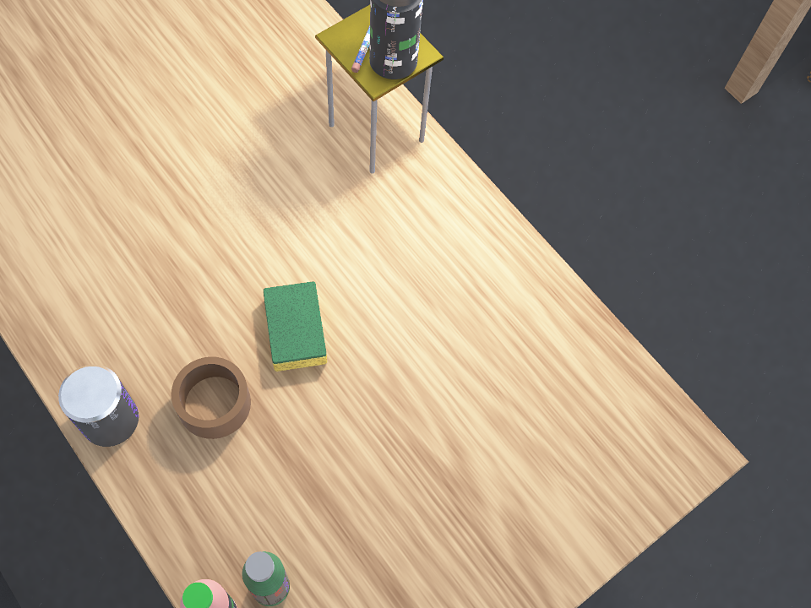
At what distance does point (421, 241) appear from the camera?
1368 millimetres

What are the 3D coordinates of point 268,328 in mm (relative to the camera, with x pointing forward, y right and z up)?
(1262, -183, -32)

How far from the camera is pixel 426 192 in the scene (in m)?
1.403

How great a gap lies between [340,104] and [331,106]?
0.221ft

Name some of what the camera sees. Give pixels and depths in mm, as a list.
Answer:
- sponge (295, 326): 1264 mm
- can (99, 405): 1127 mm

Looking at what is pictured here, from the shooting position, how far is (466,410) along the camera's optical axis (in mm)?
1262

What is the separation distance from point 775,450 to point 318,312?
4.308ft

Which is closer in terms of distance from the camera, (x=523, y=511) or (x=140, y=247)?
(x=523, y=511)

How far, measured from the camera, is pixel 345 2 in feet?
8.580

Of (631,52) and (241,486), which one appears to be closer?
(241,486)

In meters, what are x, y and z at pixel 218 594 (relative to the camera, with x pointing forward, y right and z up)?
(1.026, -0.203, -0.316)

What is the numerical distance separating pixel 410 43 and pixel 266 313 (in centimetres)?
40.0

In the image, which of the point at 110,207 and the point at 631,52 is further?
the point at 631,52

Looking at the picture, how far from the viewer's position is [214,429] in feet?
3.923

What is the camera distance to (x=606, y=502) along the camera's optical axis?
3.998 feet

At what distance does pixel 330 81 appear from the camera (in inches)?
52.94

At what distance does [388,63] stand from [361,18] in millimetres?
117

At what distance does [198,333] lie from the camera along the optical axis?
129.1 centimetres
